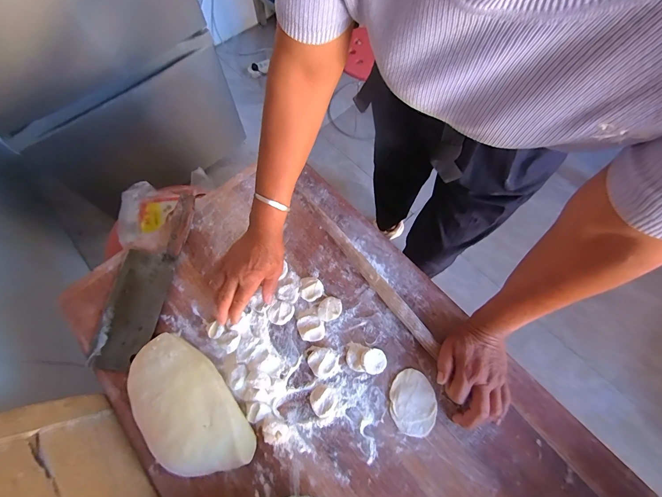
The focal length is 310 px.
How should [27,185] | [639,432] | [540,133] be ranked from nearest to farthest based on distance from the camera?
[540,133] → [639,432] → [27,185]

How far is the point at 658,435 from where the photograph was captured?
929mm

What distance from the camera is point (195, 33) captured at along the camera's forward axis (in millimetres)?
907

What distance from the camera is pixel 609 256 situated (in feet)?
0.923

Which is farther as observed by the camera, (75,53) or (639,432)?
(639,432)

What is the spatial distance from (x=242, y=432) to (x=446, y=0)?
49.2 centimetres

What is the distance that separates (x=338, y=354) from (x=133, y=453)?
31.7 centimetres

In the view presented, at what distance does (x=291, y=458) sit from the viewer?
16.35 inches

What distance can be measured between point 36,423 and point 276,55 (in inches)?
20.06

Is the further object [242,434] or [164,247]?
[164,247]

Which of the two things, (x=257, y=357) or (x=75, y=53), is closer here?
(x=257, y=357)

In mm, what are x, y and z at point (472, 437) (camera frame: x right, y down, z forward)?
(194, 260, 427)

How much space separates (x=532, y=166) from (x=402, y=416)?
42.7 cm

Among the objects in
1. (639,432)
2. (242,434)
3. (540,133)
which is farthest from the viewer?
(639,432)

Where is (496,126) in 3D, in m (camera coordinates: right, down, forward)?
(0.148, -0.109, 0.279)

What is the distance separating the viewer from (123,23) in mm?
793

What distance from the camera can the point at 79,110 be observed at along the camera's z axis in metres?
0.832

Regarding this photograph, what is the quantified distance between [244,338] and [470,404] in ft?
1.083

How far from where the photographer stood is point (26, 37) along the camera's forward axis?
2.241 feet

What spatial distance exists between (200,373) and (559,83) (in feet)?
1.612

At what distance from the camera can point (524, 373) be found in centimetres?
45.4

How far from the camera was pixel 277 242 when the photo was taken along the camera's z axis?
447mm

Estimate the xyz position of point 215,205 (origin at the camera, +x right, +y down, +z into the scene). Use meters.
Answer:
(-0.214, -0.080, 0.571)
